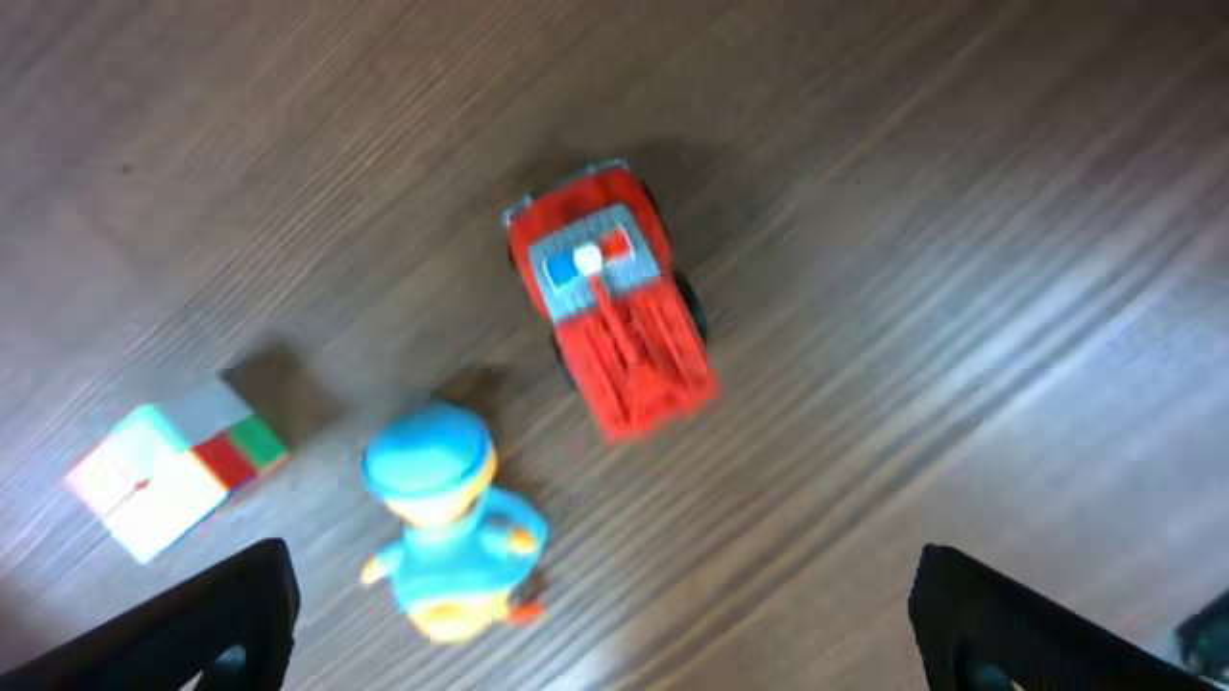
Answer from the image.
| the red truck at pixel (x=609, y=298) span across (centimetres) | 4.9 |
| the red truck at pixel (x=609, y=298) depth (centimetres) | 21.2 |
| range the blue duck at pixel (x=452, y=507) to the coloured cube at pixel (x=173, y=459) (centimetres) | 11.1 |
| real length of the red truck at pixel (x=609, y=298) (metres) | 0.094 |
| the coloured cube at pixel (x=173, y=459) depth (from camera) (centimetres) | 24.7 |
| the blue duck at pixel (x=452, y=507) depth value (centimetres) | 26.0 |
